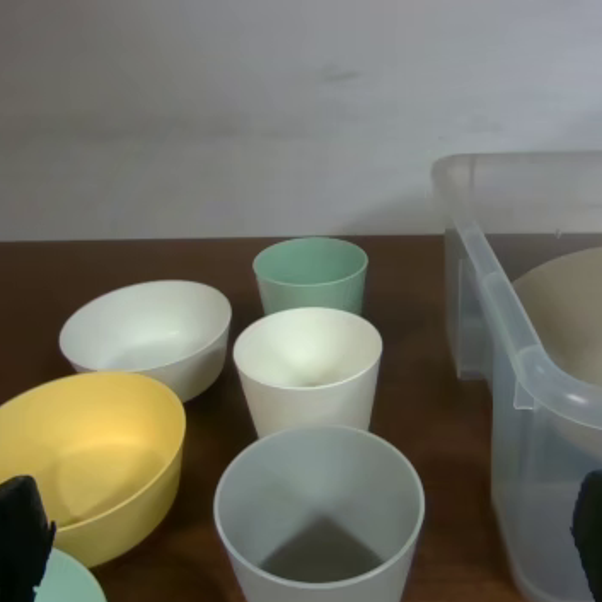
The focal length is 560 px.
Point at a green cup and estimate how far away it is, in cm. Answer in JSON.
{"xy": [309, 270], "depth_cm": 41.0}
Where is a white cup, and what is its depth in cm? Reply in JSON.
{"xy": [306, 352], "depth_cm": 33.1}
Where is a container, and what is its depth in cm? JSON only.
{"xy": [538, 207], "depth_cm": 40.0}
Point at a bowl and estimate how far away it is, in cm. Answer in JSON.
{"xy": [86, 434], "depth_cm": 34.2}
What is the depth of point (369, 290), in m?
0.515
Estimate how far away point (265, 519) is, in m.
0.241
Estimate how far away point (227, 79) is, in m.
0.563
